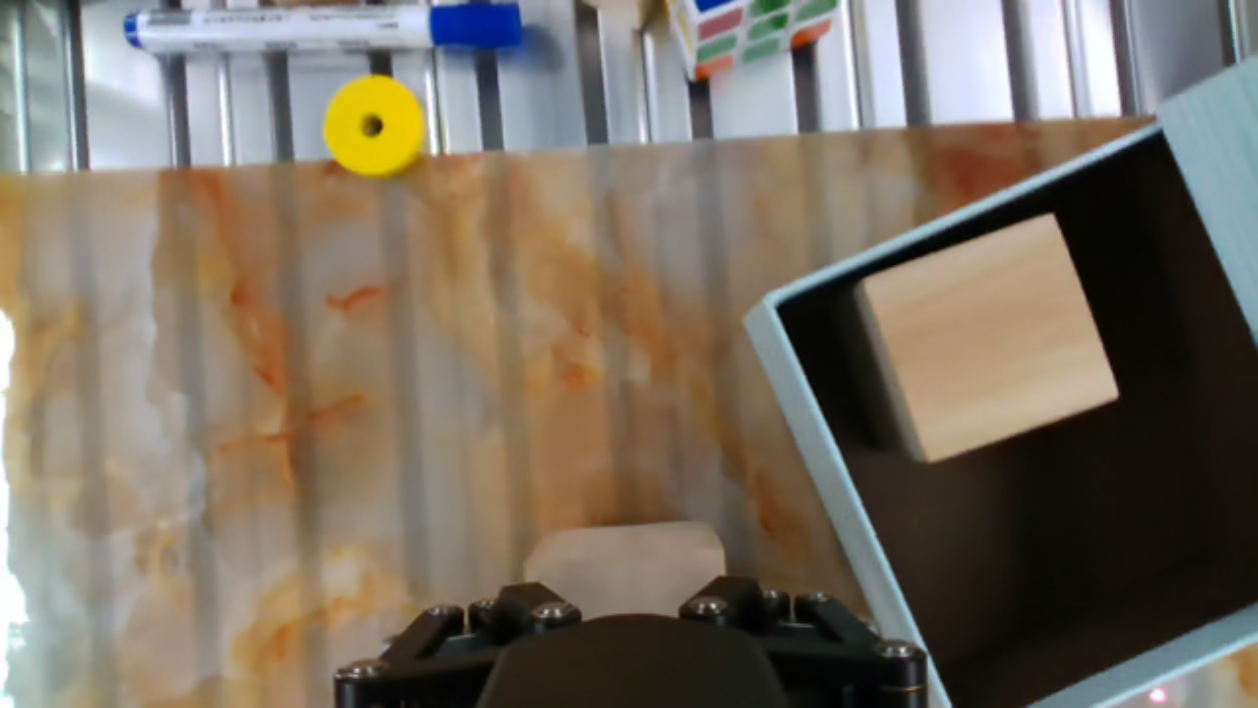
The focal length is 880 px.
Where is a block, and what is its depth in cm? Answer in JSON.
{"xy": [975, 315], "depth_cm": 26.6}
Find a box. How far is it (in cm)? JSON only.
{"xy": [1054, 553], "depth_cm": 31.2}
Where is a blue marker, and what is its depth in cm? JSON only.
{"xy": [272, 32], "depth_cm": 32.3}
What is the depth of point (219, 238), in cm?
33.5
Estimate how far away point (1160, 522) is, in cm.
30.1
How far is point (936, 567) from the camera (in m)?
0.315
